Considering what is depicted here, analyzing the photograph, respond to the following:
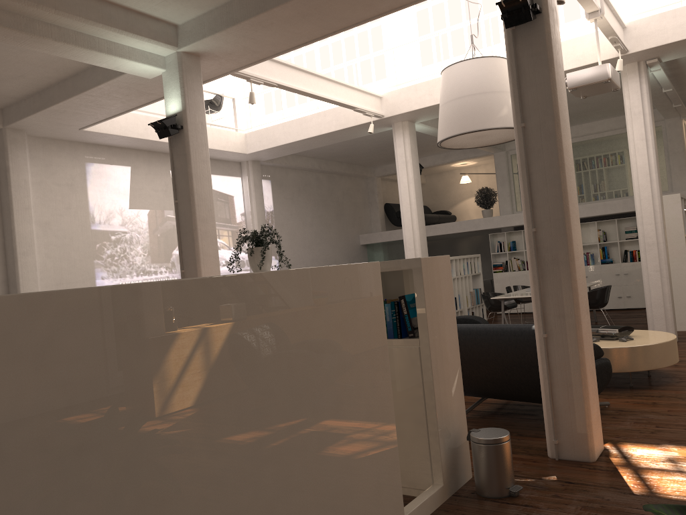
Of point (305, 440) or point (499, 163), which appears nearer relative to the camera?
point (305, 440)

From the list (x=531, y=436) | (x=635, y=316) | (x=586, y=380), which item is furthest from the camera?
(x=635, y=316)

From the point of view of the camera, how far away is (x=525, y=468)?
17.0 ft

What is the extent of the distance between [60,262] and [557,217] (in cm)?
985

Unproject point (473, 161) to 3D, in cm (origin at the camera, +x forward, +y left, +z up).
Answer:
(2201, -485, 354)

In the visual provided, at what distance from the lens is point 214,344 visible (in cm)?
285

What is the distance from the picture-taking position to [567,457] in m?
5.27

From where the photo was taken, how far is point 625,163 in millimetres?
16640

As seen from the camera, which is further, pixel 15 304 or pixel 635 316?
pixel 635 316

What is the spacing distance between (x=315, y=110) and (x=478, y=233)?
925 cm

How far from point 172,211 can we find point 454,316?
10.4m

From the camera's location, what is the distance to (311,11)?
714 cm

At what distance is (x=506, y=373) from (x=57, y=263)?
9.10m

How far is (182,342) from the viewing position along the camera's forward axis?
2.70 meters

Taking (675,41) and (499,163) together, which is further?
(499,163)

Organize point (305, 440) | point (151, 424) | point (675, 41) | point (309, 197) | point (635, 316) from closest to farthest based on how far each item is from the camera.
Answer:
point (151, 424)
point (305, 440)
point (675, 41)
point (635, 316)
point (309, 197)

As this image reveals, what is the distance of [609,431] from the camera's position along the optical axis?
235 inches

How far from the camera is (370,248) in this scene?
2076 centimetres

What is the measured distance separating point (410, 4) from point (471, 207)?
16665 millimetres

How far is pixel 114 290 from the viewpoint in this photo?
2.44m

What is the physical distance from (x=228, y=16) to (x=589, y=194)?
13084 mm

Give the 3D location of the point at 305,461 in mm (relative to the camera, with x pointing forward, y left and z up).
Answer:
(3322, 212, -1137)

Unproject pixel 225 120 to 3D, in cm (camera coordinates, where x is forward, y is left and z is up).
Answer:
(1479, 293, 341)
